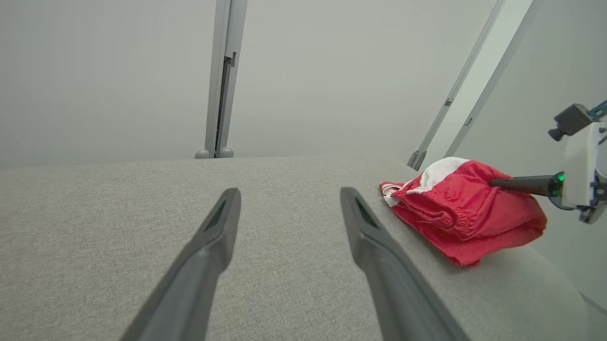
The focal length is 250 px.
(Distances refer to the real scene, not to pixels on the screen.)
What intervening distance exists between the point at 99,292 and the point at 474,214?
402 millimetres

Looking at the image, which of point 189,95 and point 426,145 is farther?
point 426,145

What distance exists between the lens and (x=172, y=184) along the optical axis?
0.321 meters

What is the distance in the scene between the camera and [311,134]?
34.40 inches

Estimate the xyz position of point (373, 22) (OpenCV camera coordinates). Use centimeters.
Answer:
(21.0, -44.4, 75.6)

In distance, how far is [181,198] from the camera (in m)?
0.298

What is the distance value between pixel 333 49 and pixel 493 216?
609 millimetres

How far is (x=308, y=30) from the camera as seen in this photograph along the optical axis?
0.674 m

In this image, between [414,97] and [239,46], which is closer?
[239,46]

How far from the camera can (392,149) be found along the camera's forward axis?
1165 millimetres

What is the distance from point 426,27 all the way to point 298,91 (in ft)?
1.712

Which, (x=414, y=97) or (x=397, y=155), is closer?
(x=414, y=97)

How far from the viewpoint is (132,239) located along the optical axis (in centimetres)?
22.8

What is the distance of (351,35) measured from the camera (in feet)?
2.437

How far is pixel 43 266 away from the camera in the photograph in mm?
184

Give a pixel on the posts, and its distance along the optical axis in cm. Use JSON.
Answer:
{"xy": [450, 99], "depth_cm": 115.5}

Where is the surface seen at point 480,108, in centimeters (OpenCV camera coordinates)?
(72.9, -25.8, 104.0)

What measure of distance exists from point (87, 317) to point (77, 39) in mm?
512
